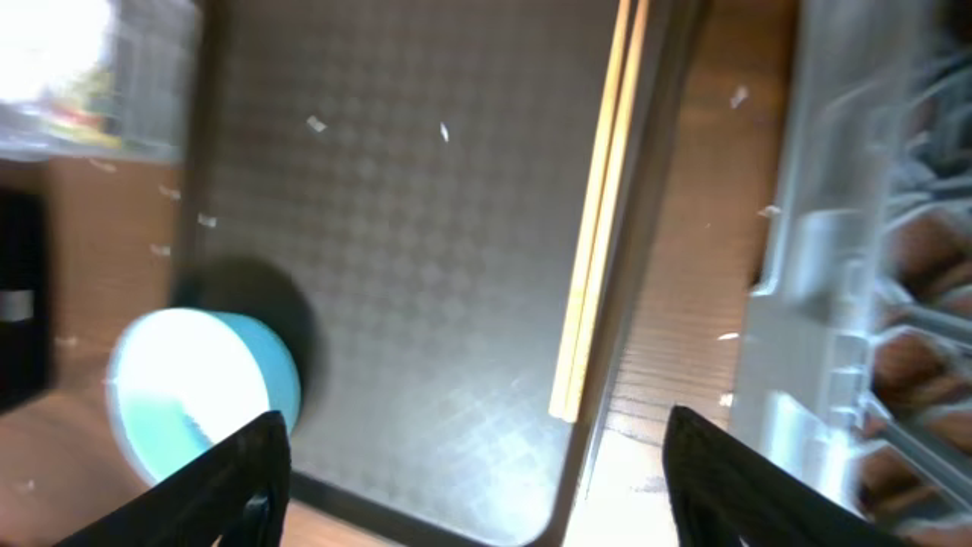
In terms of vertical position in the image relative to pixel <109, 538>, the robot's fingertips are further up.
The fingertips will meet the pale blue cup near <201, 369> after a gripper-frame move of 19.3 centimetres left, 12.9 centimetres down and 20.3 centimetres forward.
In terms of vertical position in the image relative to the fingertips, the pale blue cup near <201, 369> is further up.
